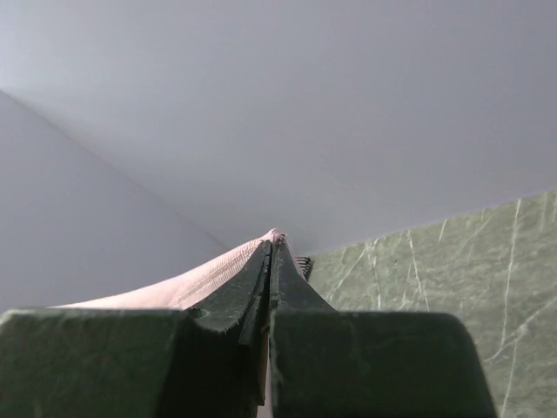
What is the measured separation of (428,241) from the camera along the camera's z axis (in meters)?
0.783

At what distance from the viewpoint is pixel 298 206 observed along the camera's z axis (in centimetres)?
88.9

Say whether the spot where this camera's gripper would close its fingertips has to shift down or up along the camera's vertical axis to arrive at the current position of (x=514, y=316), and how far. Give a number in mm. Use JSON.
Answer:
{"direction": "down", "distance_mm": 167}

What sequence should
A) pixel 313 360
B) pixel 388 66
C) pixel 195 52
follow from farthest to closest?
1. pixel 195 52
2. pixel 388 66
3. pixel 313 360

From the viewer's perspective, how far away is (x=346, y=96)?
61.4cm

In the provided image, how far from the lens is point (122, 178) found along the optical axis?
962mm

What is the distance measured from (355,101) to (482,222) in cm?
38.1

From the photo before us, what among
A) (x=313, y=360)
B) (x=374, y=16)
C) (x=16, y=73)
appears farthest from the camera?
(x=16, y=73)

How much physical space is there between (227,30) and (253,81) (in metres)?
0.097

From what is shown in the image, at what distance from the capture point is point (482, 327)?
59.8cm

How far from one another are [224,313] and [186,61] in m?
0.655

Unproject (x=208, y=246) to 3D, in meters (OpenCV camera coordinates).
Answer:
(-0.250, 0.128, 1.113)

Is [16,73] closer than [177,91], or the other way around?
[177,91]

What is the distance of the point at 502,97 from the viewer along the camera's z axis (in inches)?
21.68

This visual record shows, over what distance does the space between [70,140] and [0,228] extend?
0.276m

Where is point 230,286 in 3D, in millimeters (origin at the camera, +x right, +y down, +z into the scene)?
(-15, 22, 94)

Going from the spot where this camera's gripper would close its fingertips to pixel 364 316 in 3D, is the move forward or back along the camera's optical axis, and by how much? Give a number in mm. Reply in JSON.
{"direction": "back", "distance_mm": 116}

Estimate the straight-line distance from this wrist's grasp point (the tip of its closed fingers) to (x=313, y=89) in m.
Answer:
0.526

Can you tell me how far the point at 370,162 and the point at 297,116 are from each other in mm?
183

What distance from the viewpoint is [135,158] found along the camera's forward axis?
89.8 cm

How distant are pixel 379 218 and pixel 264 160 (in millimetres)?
316

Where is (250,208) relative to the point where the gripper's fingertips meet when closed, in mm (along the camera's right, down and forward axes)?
(-92, -15, 800)

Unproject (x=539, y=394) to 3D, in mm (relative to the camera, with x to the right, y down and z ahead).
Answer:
(371, 272, 496)

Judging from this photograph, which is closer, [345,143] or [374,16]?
[374,16]

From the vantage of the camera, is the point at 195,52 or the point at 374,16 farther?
the point at 195,52

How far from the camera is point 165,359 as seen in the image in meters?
0.032

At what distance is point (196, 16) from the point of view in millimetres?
564
